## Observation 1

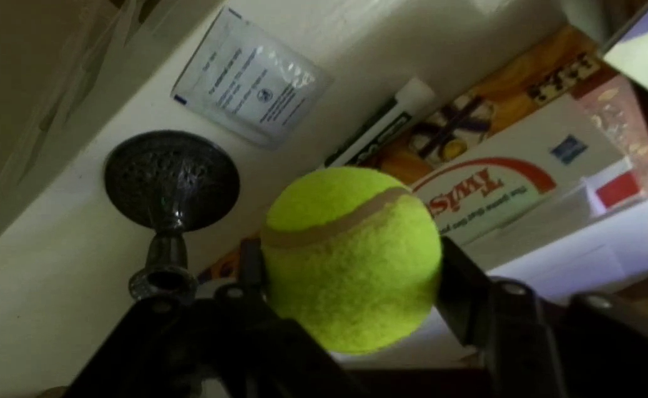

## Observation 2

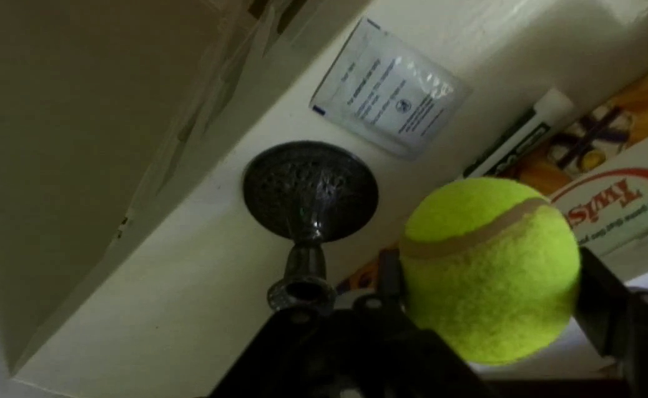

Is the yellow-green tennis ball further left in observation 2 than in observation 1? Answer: No
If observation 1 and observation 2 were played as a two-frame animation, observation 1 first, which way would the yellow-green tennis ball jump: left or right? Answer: Right
